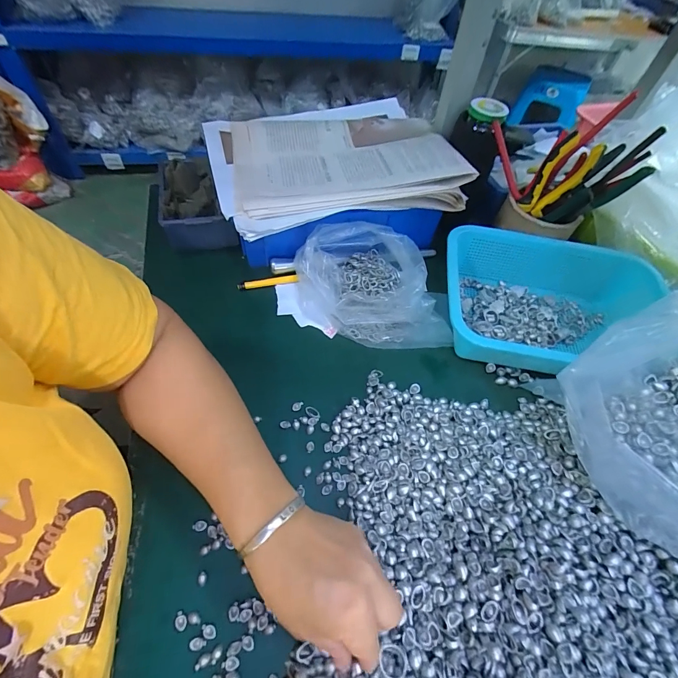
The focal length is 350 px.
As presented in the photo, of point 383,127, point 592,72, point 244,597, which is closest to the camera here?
point 244,597

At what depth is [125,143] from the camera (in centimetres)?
218.5

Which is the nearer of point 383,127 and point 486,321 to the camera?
point 486,321

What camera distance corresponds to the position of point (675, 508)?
27.0 centimetres

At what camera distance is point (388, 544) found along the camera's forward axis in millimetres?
301

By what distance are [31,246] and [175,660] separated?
29.0 cm

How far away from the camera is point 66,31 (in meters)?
1.659

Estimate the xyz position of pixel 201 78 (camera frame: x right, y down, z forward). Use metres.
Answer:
(-0.794, -1.506, 2.057)

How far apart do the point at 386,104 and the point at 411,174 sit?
0.194m

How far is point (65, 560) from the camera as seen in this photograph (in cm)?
18.4

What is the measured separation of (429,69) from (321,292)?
1.485 metres

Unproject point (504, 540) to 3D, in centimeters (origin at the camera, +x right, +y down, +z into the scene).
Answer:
(14.0, 17.1, 29.3)

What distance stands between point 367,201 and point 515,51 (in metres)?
1.331

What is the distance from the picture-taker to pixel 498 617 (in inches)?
10.51

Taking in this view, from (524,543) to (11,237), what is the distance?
0.406 metres

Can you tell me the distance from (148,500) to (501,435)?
339mm

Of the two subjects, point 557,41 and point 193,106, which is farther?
point 193,106

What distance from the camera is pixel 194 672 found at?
246 mm

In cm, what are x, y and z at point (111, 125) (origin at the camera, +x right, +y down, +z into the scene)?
(-140.3, -131.9, 219.5)

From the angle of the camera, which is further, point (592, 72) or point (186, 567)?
point (592, 72)

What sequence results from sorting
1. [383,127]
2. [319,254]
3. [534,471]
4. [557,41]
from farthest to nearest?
[557,41] > [383,127] > [319,254] > [534,471]

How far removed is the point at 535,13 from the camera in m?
1.155

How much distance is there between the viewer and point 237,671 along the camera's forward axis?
0.814ft
